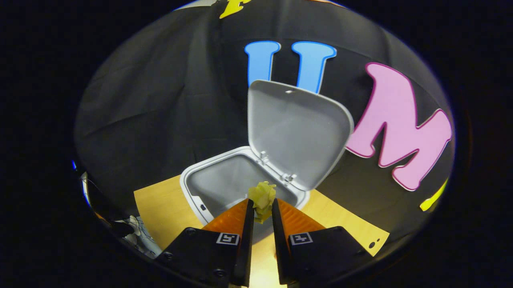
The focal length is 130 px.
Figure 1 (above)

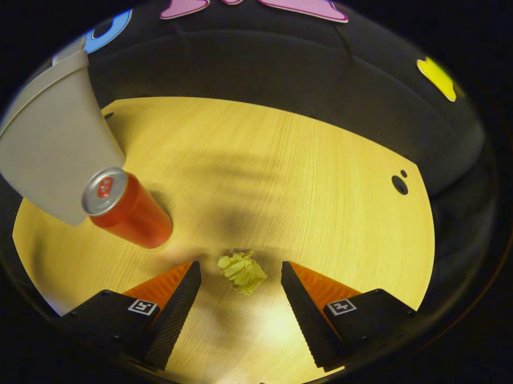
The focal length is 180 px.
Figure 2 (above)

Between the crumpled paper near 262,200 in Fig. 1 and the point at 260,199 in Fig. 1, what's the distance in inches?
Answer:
About 0.1 in apart.
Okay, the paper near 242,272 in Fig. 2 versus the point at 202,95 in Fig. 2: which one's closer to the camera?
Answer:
The paper near 242,272 in Fig. 2 is closer to the camera.
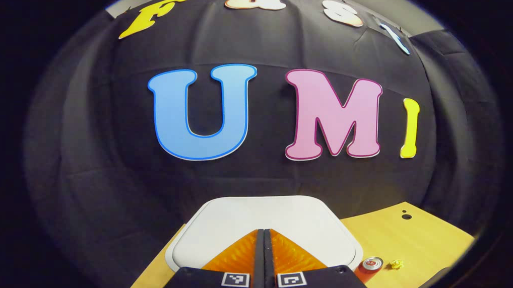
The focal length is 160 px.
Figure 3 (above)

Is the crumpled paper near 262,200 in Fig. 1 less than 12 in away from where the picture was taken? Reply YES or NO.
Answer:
YES
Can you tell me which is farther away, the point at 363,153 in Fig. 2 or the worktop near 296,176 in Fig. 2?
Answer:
My answer is the point at 363,153 in Fig. 2.
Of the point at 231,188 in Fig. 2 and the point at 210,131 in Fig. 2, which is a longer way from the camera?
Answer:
Probably the point at 210,131 in Fig. 2.
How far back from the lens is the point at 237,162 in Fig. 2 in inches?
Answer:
I'd say 10.1 in.
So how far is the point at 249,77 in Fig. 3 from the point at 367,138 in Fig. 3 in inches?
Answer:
About 17.7 in, straight-line.
